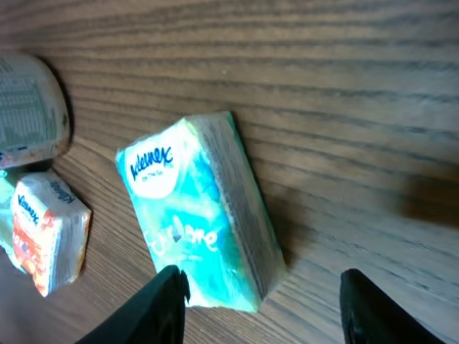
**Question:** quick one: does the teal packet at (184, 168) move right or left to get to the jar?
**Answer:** left

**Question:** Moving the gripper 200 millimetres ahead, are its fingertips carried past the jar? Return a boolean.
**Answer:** true

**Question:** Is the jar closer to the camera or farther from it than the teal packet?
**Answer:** farther

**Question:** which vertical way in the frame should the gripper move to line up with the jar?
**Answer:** up

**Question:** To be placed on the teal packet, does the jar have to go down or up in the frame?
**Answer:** down

